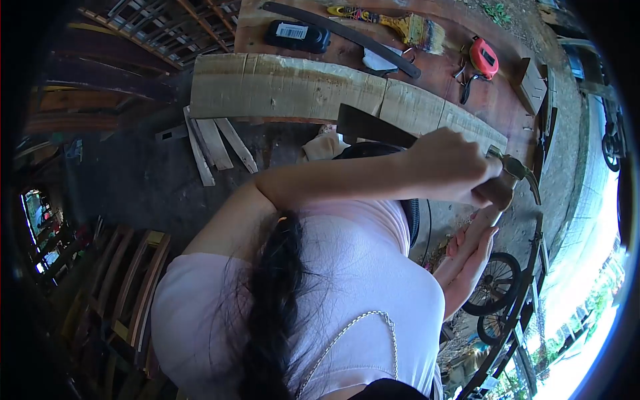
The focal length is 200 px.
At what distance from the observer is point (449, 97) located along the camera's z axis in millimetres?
281

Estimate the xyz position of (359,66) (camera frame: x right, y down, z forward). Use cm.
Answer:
(5.9, -22.2, 27.4)

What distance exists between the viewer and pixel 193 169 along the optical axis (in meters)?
1.30

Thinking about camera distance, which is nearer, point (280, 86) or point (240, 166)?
point (280, 86)

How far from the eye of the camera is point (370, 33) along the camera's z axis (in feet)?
0.81

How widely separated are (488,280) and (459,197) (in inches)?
68.61

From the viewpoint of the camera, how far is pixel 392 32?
24.0cm

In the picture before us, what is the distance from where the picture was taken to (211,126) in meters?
1.08

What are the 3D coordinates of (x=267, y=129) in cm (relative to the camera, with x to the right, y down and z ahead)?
(-34.2, -45.1, 115.7)

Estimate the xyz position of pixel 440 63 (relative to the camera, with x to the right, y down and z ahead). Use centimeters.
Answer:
(20.9, -25.0, 25.6)

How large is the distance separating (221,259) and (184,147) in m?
1.50

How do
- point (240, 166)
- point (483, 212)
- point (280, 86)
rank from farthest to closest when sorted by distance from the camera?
point (240, 166) → point (280, 86) → point (483, 212)

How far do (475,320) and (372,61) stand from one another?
2.63m

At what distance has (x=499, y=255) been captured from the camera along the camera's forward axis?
1405 millimetres

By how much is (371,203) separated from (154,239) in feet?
6.69

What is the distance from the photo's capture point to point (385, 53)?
26.2 cm

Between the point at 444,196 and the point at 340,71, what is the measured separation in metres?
0.24

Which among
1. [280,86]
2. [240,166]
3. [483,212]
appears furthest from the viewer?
[240,166]

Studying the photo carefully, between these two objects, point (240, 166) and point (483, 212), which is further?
point (240, 166)

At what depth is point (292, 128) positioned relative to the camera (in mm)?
1151

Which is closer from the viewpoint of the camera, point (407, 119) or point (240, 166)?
point (407, 119)

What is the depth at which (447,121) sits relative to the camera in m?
0.28

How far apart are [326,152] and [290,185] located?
6.63 inches
